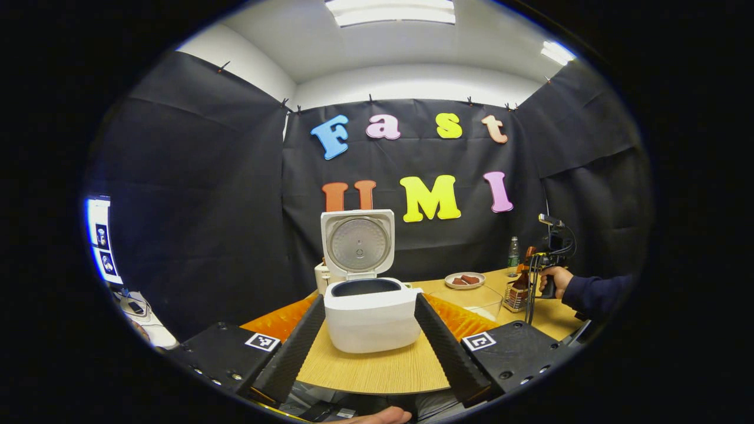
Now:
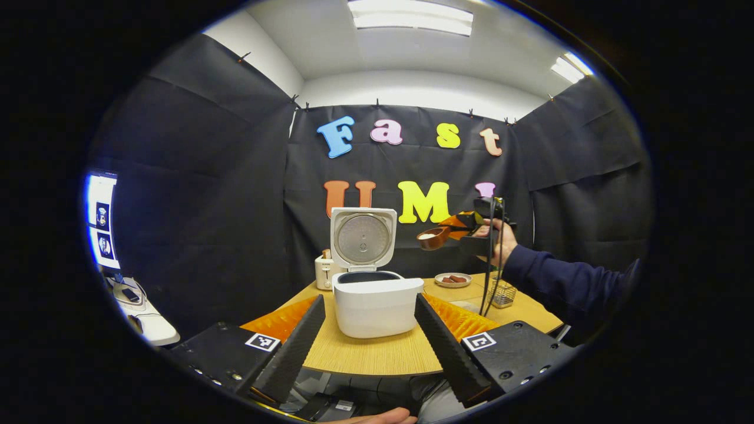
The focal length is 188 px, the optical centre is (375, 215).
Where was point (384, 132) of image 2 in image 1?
[380, 127]
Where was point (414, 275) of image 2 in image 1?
[422, 277]
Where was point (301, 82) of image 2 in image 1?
[293, 85]
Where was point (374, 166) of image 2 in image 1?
[373, 164]
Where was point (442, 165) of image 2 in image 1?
[446, 156]
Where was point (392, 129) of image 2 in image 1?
[388, 123]
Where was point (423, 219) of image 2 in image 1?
[430, 216]
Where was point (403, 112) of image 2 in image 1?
[399, 106]
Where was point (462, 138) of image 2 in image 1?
[464, 127]
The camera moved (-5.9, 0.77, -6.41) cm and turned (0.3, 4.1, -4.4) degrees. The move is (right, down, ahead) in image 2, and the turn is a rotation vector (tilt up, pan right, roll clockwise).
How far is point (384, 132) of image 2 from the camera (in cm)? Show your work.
In image 1: (380, 127)
Lens distortion: too large to triangulate
Depth ≈ 118.7 cm
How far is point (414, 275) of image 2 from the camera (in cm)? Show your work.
In image 1: (422, 277)
Lens distortion: too large to triangulate
Depth ≈ 109.0 cm
